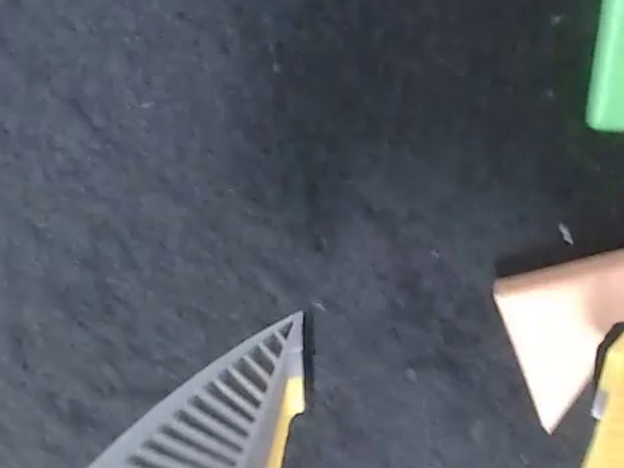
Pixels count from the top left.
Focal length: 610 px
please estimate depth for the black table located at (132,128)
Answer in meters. 0.135 metres
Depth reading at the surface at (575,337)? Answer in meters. 0.124 metres
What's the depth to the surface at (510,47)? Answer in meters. 0.113 metres
